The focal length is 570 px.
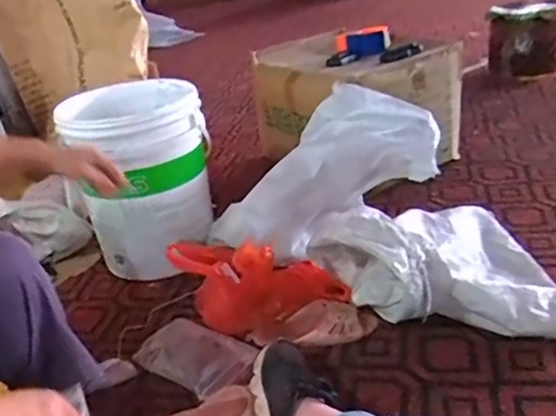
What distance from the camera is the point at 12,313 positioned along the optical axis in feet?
2.117

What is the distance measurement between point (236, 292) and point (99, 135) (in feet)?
1.322

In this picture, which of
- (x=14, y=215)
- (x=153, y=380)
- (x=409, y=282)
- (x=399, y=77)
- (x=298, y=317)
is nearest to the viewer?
(x=409, y=282)

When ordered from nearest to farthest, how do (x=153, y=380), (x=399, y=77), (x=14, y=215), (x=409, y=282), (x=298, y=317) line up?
(x=409, y=282), (x=153, y=380), (x=298, y=317), (x=14, y=215), (x=399, y=77)

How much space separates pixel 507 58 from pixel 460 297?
1.380 metres

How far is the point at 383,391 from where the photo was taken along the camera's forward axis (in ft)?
2.829

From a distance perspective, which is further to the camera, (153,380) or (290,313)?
(290,313)

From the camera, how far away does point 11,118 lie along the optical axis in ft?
5.390

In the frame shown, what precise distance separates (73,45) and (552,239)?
120.0 cm

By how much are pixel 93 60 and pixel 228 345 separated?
0.838m

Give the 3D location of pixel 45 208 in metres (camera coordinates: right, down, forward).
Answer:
(-0.492, 0.001, 1.200)

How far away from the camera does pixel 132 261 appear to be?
1189 millimetres

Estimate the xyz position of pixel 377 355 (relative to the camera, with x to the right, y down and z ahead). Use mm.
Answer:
(162, 239, 920)

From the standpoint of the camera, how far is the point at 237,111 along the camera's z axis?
81.82 inches

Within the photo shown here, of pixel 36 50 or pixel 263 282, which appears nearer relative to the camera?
pixel 263 282

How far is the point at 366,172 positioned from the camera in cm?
118.6

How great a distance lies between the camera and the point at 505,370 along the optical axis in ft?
2.782

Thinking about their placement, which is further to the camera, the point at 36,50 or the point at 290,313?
the point at 36,50

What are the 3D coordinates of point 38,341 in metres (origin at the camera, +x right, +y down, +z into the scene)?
(-0.286, 0.159, 0.678)

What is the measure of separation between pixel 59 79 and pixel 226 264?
76.8 centimetres

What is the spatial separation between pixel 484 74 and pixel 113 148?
1592 millimetres

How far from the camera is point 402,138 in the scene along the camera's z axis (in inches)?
47.64

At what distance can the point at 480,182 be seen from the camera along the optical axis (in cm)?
139.0
